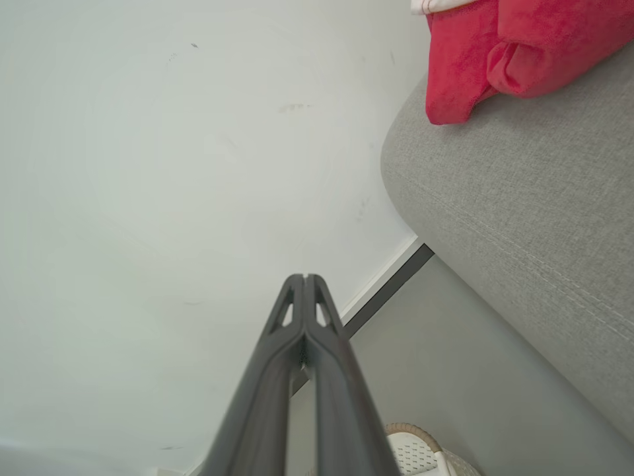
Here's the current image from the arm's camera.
larger camera distance the spot at pixel 75,178 or the spot at pixel 389,152: the spot at pixel 75,178
the spot at pixel 91,106 camera distance: 0.48 metres
depth at the spot at pixel 174,178: 0.55 metres
larger camera distance the spot at pixel 366,293 or the spot at pixel 102,121: the spot at pixel 366,293
